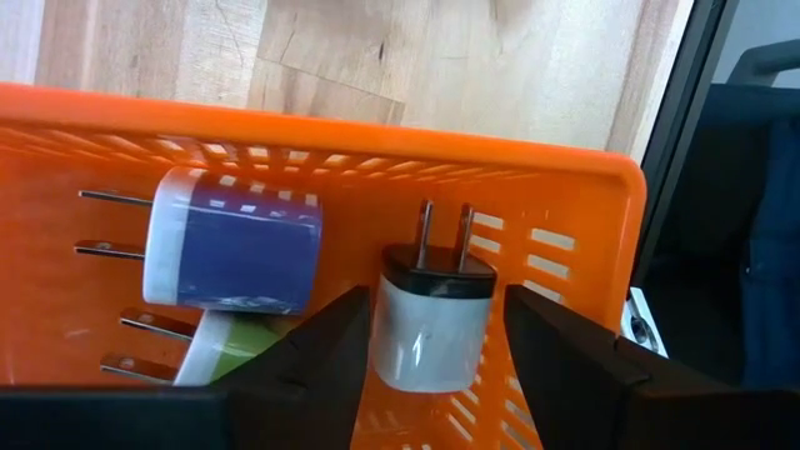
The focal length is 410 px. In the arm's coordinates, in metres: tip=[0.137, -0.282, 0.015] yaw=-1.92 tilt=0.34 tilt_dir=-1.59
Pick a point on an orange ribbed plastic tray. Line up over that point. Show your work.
Orange ribbed plastic tray: at (569, 225)
Spot straight below the gripper: (441, 299)
Gap right in the picture ≈ 0.020 m
Gap up in the picture ≈ 0.024 m
Picture right, in the arm's axes = (cos(yaw), sin(yaw)) = (cos(-1.92), sin(-1.92)) = (-0.342, -0.940)
Picture up, in the arm's axes = (-sin(yaw), cos(yaw)) = (0.940, -0.342)
Move = gap right × picture right + gap up × picture up = 0.020 × (-0.342, -0.940) + 0.024 × (0.940, -0.342) = (0.016, -0.027) m
New position = tip + move = (0.137, -0.282) + (0.016, -0.027) = (0.153, -0.309) m
Distance to move = √(0.016² + (-0.027)²) = 0.031 m
Lined up before the move (within 0.02 m)? 0.031 ≥ 0.02, so no
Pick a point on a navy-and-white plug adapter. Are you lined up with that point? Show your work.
Navy-and-white plug adapter: at (231, 244)
Spot straight below the gripper: (441, 299)
Gap right in the picture ≈ -0.049 m
Gap up in the picture ≈ 0.023 m
Picture right, in the arm's axes = (cos(yaw), sin(yaw)) = (cos(-1.92), sin(-1.92)) = (-0.342, -0.940)
Picture up, in the arm's axes = (-sin(yaw), cos(yaw)) = (0.940, -0.342)
Move = gap right × picture right + gap up × picture up = -0.049 × (-0.342, -0.940) + 0.023 × (0.940, -0.342) = (0.038, 0.038) m
New position = tip + move = (0.137, -0.282) + (0.038, 0.038) = (0.175, -0.244) m
Distance to move = √(0.038² + 0.038²) = 0.054 m
Lined up (within 0.02 m)? 0.054 ≥ 0.02, so no
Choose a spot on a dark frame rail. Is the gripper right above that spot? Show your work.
Dark frame rail: at (688, 86)
Spot straight below the gripper: (441, 299)
Gap right in the picture ≈ 0.113 m
Gap up in the picture ≈ 0.060 m
Picture right, in the arm's axes = (cos(yaw), sin(yaw)) = (cos(-1.92), sin(-1.92)) = (-0.342, -0.940)
Picture up, in the arm's axes = (-sin(yaw), cos(yaw)) = (0.940, -0.342)
Move = gap right × picture right + gap up × picture up = 0.113 × (-0.342, -0.940) + 0.060 × (0.940, -0.342) = (0.018, -0.127) m
New position = tip + move = (0.137, -0.282) + (0.018, -0.127) = (0.155, -0.409) m
Distance to move = √(0.018² + (-0.127)²) = 0.128 m
Lined up (within 0.02 m)? 0.128 ≥ 0.02, so no
